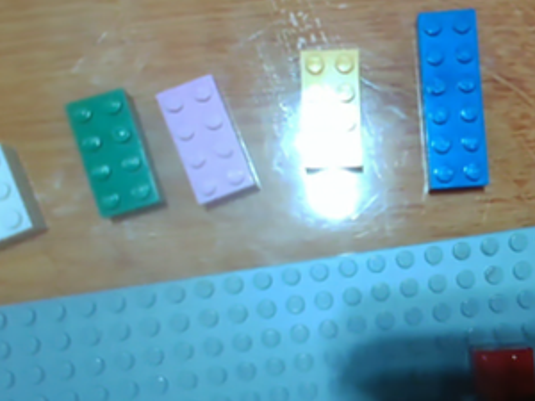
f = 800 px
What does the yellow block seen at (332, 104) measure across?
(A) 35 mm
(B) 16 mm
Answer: B
